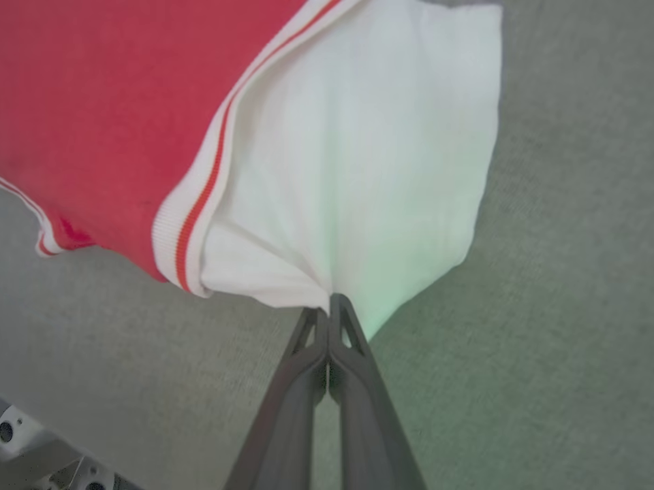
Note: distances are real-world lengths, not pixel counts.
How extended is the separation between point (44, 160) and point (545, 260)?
0.741 ft

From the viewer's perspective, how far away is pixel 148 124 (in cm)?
14.2

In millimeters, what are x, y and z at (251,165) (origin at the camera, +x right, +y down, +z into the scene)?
(-29, -31, 129)

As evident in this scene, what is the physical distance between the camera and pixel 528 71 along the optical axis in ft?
0.456

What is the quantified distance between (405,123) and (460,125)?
0.023 metres

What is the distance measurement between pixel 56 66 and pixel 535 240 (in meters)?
0.225

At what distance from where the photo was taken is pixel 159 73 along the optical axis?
5.56 inches

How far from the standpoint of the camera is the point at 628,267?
0.137 metres

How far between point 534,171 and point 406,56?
0.071m

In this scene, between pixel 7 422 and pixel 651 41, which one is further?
pixel 7 422

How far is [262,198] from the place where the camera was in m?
0.129

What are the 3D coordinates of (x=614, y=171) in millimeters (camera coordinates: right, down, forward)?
(118, -30, 137)

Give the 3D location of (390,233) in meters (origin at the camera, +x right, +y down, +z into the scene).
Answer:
(0.023, -0.004, 0.126)

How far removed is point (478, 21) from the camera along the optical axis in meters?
0.139

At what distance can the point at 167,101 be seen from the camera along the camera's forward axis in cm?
14.1

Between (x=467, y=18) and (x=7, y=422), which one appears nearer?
(x=467, y=18)

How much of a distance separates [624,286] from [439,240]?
0.082m

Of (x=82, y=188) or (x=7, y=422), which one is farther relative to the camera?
(x=7, y=422)

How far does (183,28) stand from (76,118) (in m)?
0.062

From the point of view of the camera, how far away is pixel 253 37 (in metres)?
0.138

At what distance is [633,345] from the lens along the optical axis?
13.8cm
